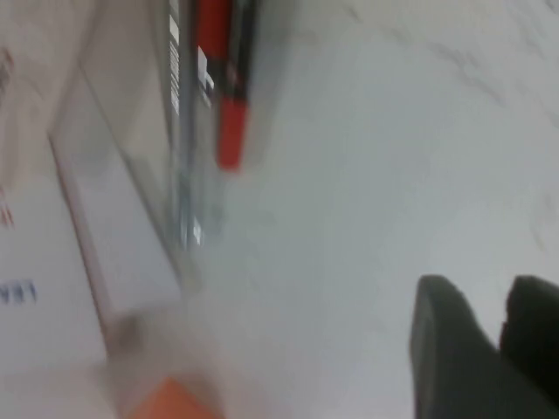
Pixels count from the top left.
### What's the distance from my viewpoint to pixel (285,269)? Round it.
23cm

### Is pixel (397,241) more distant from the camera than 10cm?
Yep

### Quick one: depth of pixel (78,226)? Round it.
23cm

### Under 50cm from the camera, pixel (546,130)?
Yep

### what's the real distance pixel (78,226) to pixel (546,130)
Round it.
20cm

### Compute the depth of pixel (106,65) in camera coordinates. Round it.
21cm

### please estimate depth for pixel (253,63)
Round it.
21cm

